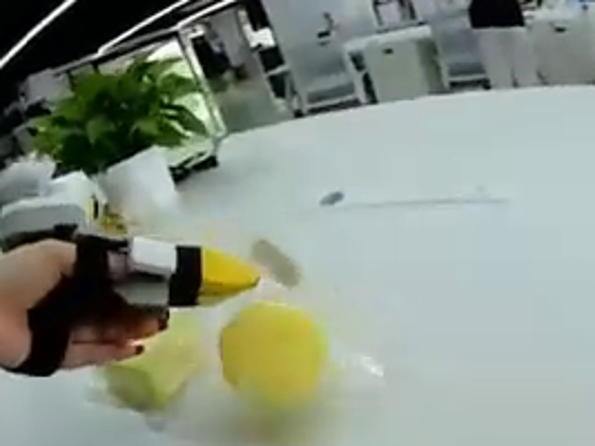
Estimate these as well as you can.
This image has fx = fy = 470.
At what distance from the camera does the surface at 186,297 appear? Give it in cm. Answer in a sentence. Looking through the camera, the surface at 186,297 is about 31.2 cm away.
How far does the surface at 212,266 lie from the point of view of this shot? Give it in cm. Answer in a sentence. The surface at 212,266 sits 31.9 cm from the camera.
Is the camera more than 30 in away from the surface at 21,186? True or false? false
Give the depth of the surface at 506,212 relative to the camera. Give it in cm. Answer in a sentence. From the viewpoint of this photo, the surface at 506,212 is 49.1 cm away.
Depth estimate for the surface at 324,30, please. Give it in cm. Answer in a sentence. In camera coordinates, the surface at 324,30 has a depth of 514.8 cm.
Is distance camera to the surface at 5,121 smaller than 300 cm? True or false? false
